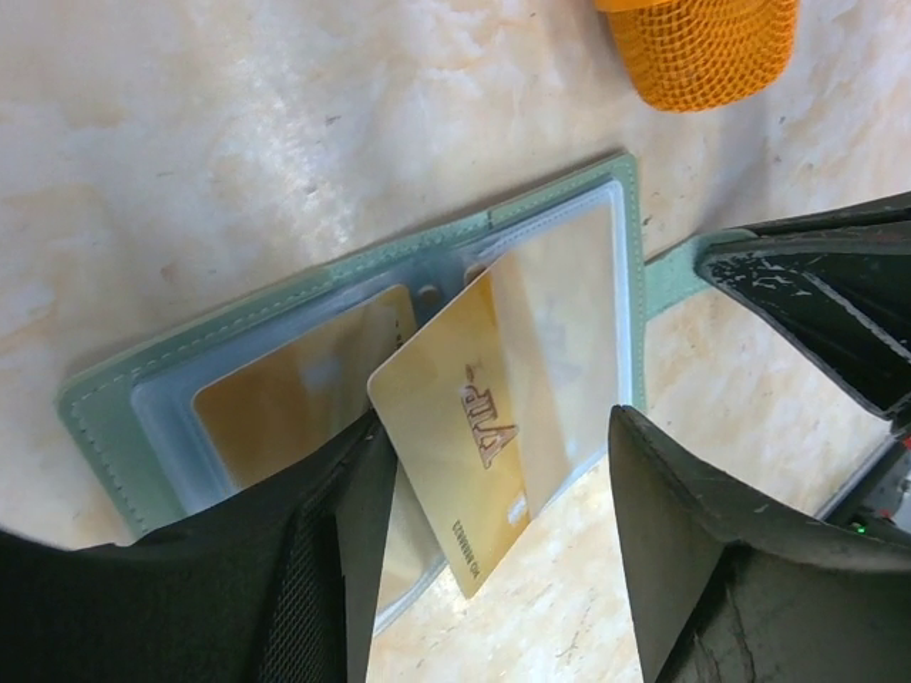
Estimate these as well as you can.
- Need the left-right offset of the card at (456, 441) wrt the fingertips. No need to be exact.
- 1 centimeter to the left.
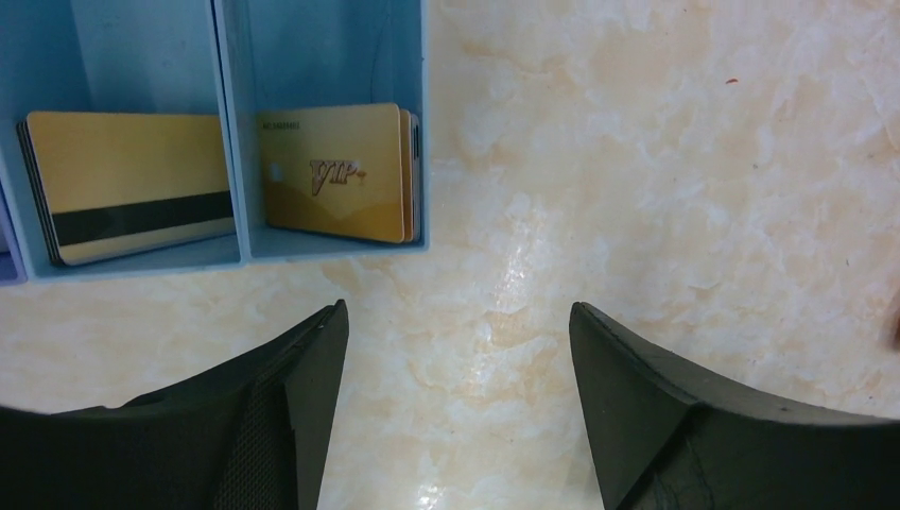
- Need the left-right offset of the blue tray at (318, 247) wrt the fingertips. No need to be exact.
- 6 centimeters to the left.
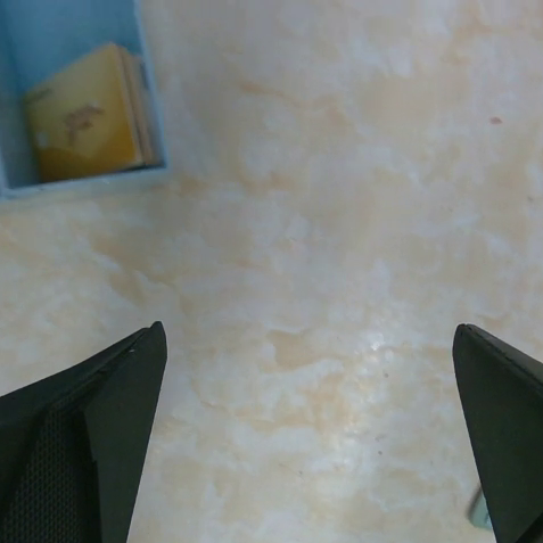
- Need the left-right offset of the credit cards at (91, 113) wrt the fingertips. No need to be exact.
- 11 centimeters to the left.
